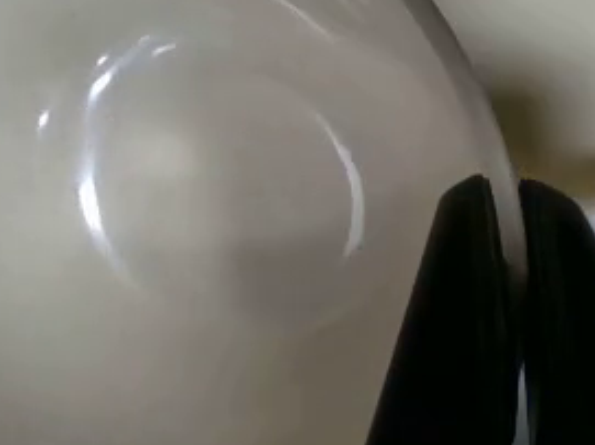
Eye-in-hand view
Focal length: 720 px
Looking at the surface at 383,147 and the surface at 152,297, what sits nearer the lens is the surface at 383,147.
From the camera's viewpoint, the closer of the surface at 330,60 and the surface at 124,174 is the surface at 330,60.
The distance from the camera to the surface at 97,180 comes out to 0.205 meters.
